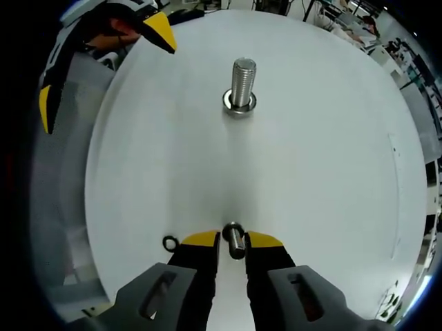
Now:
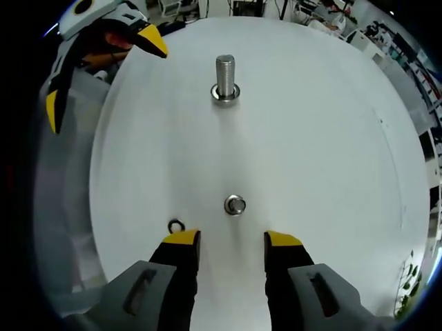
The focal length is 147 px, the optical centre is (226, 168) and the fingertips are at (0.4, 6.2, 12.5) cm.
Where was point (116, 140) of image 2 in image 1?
[115, 138]
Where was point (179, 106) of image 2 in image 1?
[185, 109]
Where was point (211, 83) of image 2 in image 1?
[224, 88]
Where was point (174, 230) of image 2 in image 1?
[169, 245]
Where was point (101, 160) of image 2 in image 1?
[99, 153]
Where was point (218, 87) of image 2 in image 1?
[232, 94]
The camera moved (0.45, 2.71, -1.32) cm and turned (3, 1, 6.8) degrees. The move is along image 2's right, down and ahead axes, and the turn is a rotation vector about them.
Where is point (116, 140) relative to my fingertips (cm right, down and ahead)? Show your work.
Same point in image 1: (115, 138)
Lens distortion: too large to triangulate
Estimated depth ~ 16.7 cm
Right of the camera ~ -16.0 cm
Down from the camera ~ -4.2 cm
Offset = (right, down, depth) - fingertips = (-16.0, -4.2, 16.7) - (0.4, 6.2, 12.5) = (-16.4, -10.4, 4.2) cm
Between the fingers? no
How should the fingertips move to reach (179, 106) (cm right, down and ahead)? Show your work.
Same point in image 1: (185, 109)
Lens distortion: too large to triangulate
Estimated depth ~ 17.6 cm
Right of the camera ~ -6.2 cm
Down from the camera ~ -8.3 cm
Offset = (right, down, depth) - fingertips = (-6.2, -8.3, 17.6) - (0.4, 6.2, 12.5) = (-6.6, -14.5, 5.1) cm
Between the fingers? no
